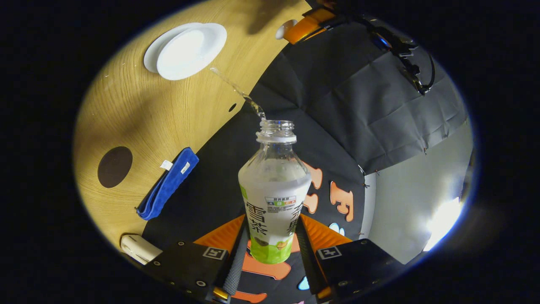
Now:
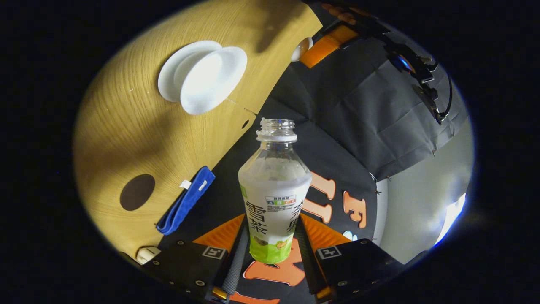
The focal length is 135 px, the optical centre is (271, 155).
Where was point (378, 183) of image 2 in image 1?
[366, 176]
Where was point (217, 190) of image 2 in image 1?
[200, 173]
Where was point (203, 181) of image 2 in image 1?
[185, 163]
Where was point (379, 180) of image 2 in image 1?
[367, 174]
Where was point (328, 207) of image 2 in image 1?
[314, 196]
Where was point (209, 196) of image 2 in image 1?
[193, 180]
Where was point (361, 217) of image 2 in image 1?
[348, 210]
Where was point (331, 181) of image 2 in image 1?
[318, 170]
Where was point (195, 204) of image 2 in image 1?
[177, 188]
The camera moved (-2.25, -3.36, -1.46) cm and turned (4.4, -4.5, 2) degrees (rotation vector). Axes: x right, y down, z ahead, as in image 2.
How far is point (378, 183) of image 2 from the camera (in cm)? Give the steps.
Same point in image 1: (366, 176)
Lens distortion: too large to triangulate
Estimated depth ≈ 123.3 cm
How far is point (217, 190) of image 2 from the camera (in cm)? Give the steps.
Same point in image 1: (200, 173)
Lens distortion: too large to triangulate
Estimated depth ≈ 55.3 cm
